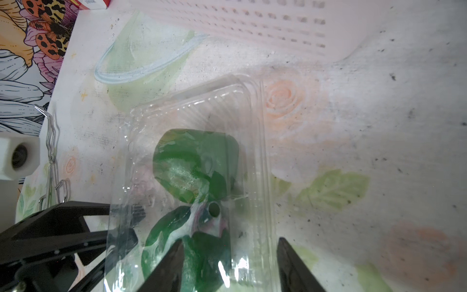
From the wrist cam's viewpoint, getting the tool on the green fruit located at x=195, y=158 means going up.
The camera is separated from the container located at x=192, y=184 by 5.2 inches.
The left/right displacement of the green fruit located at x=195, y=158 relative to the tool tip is 1.2 inches to the left.
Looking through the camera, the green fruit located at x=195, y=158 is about 5.4 inches away.
